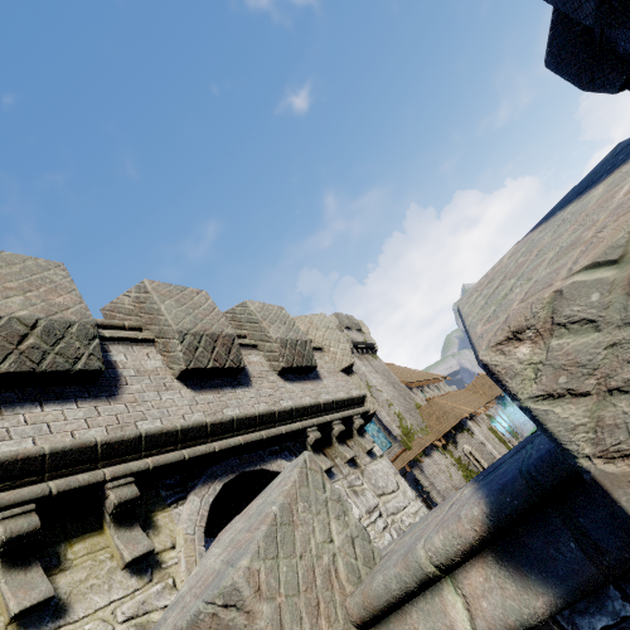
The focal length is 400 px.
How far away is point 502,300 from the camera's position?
1826mm

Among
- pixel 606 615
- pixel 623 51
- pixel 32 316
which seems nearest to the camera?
pixel 606 615

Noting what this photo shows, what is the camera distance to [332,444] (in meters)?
8.59

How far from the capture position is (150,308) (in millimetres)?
6733

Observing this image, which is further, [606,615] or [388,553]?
[388,553]

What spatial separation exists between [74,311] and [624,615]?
19.1ft

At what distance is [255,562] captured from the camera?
215 centimetres

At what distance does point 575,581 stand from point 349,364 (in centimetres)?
919

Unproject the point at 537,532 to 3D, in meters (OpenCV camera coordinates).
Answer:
(1.07, 1.05, 1.80)

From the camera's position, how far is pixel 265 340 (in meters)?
8.60

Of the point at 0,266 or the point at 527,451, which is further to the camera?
the point at 0,266

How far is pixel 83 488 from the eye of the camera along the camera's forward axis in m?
4.25

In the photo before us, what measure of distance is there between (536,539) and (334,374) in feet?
28.0

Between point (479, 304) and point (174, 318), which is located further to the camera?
point (174, 318)

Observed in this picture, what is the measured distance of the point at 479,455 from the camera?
32123mm

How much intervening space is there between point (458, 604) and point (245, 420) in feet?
16.5

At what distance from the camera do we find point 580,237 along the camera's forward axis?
1.59 meters

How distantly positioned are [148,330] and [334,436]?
171 inches

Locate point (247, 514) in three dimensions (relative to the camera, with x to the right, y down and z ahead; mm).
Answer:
(-536, 1617, 3174)

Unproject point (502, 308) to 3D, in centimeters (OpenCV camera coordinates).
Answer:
(83, -2, 173)

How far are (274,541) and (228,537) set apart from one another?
0.95m

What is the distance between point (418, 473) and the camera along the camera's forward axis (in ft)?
104

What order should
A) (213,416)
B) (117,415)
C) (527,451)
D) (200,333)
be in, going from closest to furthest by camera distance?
(527,451)
(117,415)
(213,416)
(200,333)
